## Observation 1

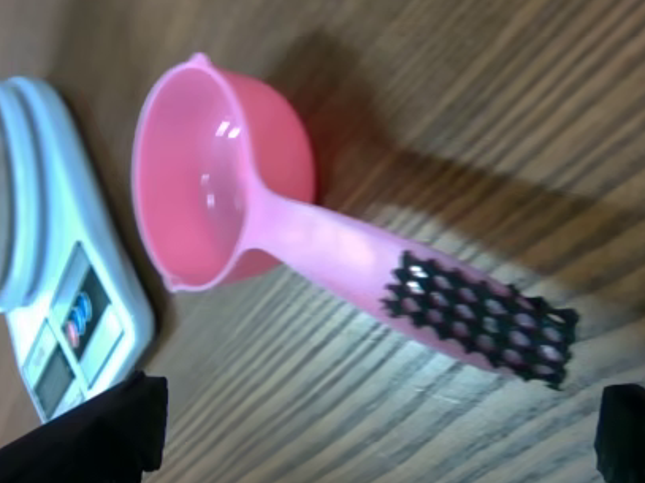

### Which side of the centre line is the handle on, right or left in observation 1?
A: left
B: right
B

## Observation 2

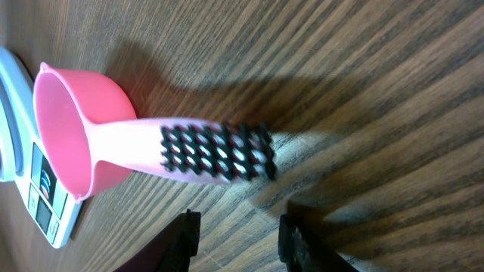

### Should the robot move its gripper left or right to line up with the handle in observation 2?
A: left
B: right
A

